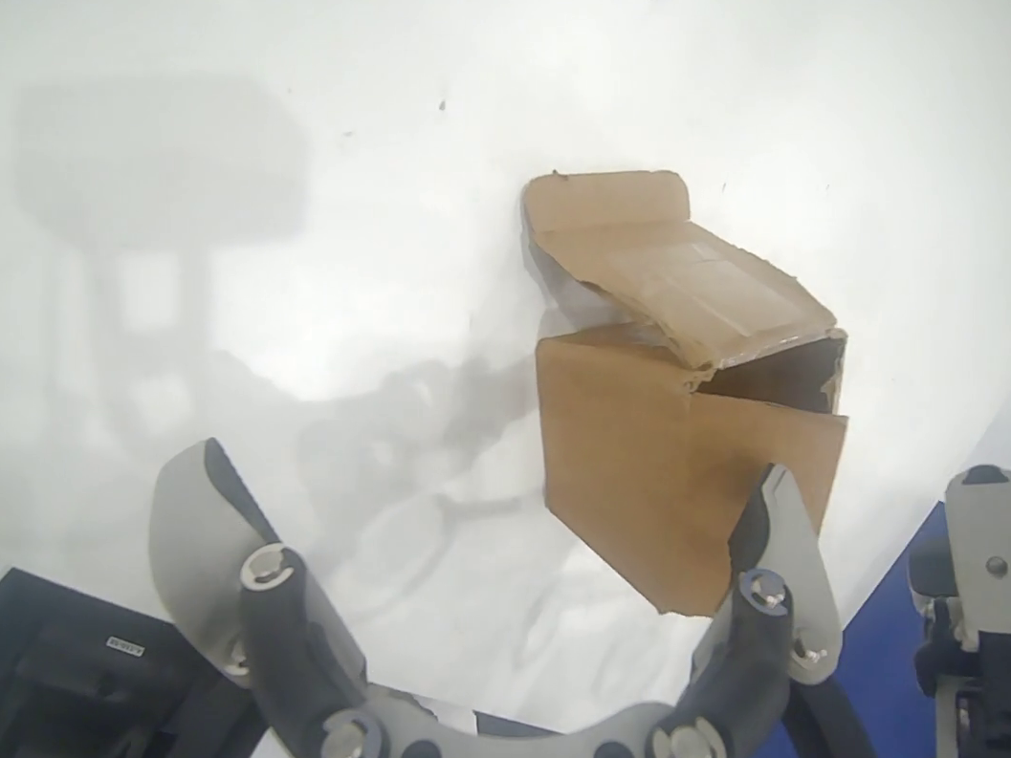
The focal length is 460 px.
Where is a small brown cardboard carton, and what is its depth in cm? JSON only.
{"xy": [667, 414], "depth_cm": 13.1}
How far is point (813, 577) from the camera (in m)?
0.093
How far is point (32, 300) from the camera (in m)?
0.113
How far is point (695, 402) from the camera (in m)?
0.123
